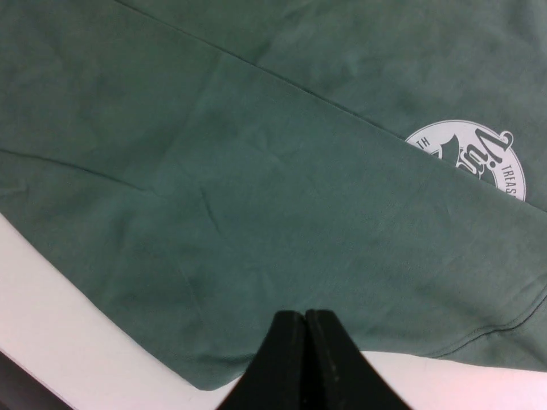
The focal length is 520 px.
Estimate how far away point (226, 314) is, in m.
0.320
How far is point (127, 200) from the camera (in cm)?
32.7
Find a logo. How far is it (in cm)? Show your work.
Location: (460, 141)
Opposite edges: (465, 170), (487, 127)
Apparent size = sqrt((487 - 465)^2 + (170 - 127)^2) = 48 px
Actual size ≈ 3.1 cm
Distance from the camera = focal length * actual size / apparent size = 520 * 3.1 / 48 = 33.6 cm
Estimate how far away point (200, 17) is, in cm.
33.6
